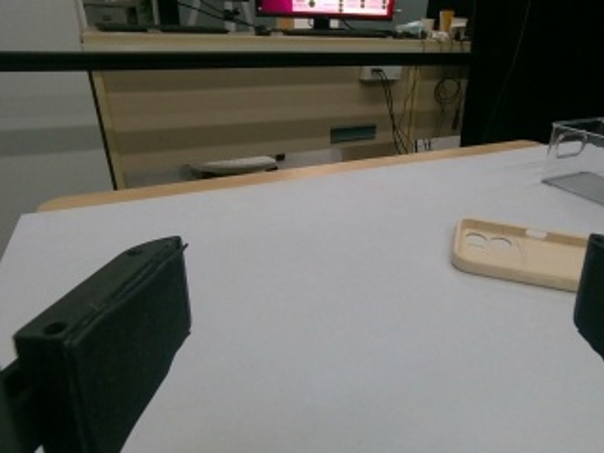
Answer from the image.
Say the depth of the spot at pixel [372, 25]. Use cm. 203.6 cm
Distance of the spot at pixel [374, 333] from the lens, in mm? 250 mm
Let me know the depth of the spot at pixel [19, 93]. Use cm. 121.8 cm
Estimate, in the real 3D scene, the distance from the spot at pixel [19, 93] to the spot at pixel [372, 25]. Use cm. 155.0 cm
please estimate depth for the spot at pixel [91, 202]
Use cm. 48.4 cm
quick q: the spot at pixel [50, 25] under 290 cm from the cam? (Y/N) Y
